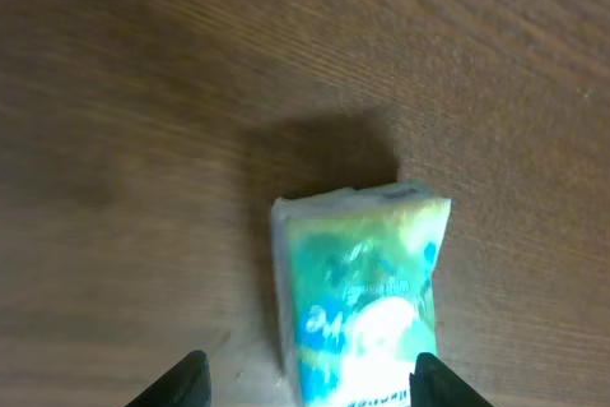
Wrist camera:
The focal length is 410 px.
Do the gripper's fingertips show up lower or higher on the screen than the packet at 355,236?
lower
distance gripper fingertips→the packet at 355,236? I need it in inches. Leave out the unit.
1.5
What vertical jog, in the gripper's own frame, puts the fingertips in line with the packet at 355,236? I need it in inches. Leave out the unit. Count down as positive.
-0.8
